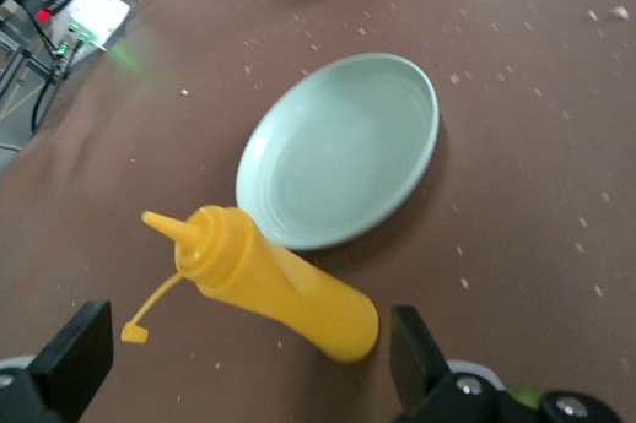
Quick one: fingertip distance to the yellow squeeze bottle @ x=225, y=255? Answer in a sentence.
The separation between the fingertips and the yellow squeeze bottle @ x=225, y=255 measures 6.7 centimeters.

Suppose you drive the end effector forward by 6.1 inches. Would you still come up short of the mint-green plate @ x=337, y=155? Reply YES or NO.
YES

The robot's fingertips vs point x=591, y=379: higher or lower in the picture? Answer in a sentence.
The robot's fingertips are higher in the picture.

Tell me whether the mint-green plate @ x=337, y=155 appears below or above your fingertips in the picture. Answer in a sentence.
In the picture, the mint-green plate @ x=337, y=155 is above the fingertips.

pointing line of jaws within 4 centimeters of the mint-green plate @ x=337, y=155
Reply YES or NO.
NO

